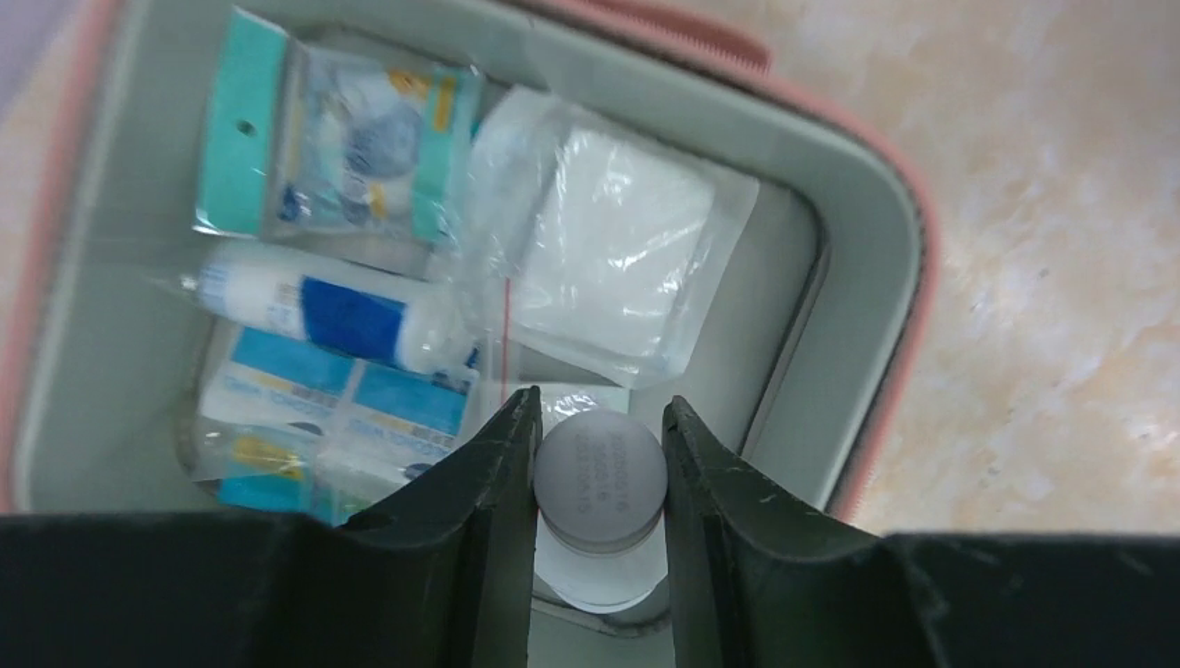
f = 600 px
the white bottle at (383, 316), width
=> 3.0 cm.
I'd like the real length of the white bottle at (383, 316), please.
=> 9.3 cm.
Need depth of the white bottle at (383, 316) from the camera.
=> 19.5 cm.
